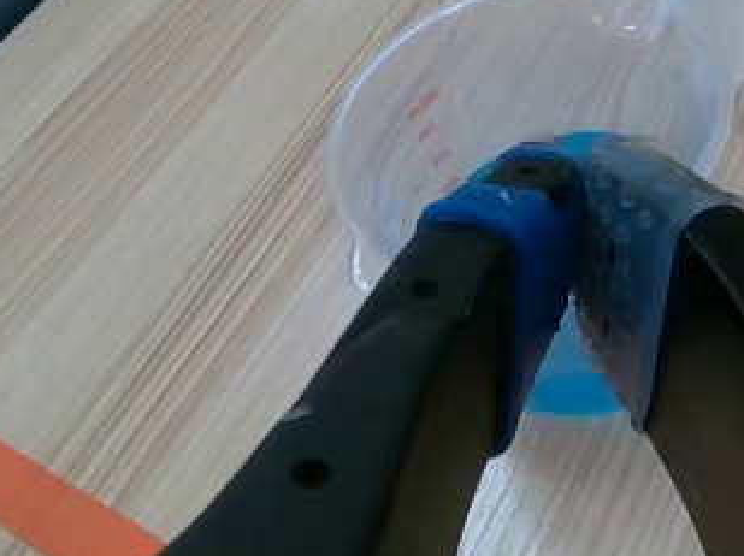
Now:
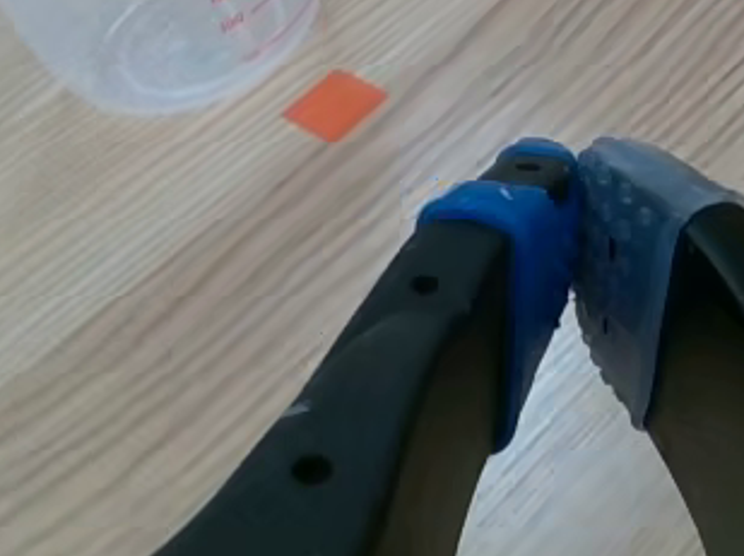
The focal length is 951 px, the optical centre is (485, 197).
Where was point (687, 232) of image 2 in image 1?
on the gripper
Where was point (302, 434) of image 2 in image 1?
on the gripper
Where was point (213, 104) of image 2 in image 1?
out of view
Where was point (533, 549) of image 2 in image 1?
out of view
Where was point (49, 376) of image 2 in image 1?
out of view
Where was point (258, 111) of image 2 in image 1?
out of view
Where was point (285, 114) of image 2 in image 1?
out of view
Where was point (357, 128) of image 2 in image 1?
out of view
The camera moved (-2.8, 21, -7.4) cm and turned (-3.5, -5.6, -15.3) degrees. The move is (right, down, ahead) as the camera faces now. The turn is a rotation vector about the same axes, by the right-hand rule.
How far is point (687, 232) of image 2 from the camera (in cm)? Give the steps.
Match in image 1: it moves with the camera, so can't triangulate
Depth ≈ 11.6 cm
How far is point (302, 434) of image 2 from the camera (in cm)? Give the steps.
Match in image 1: it moves with the camera, so can't triangulate
Depth ≈ 8.2 cm
